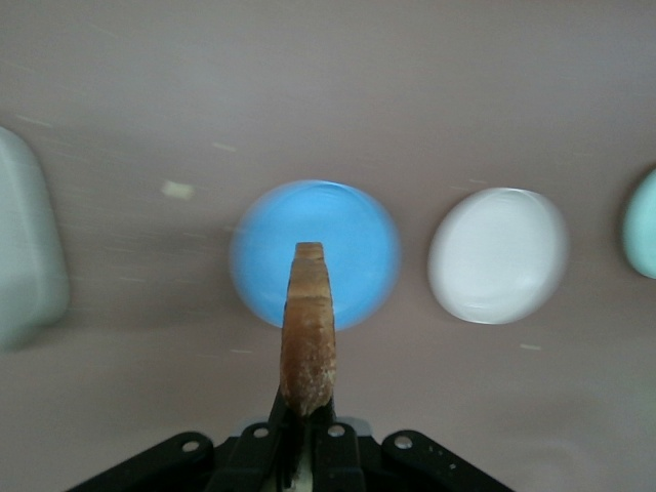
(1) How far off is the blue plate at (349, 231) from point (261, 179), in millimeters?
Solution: 128
